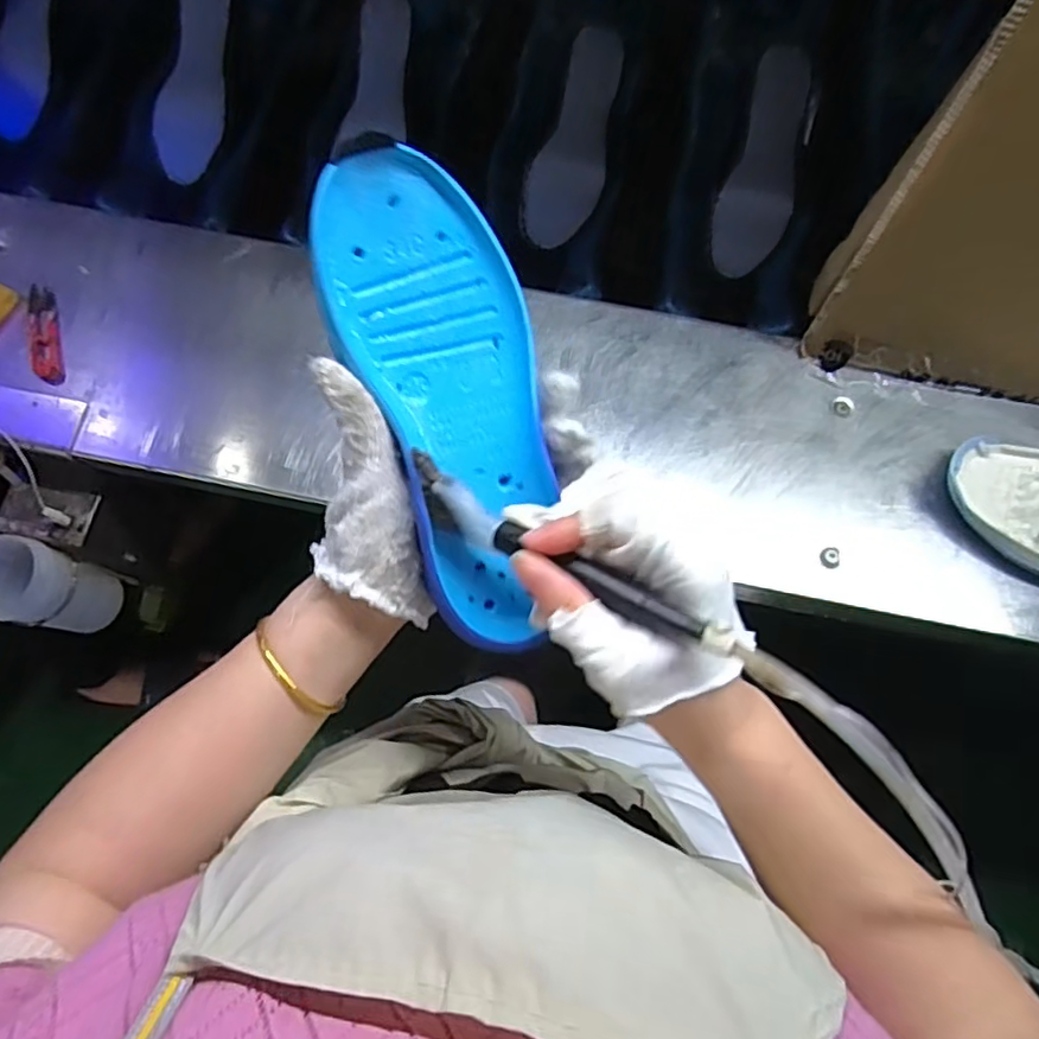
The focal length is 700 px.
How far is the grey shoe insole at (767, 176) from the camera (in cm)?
69.5
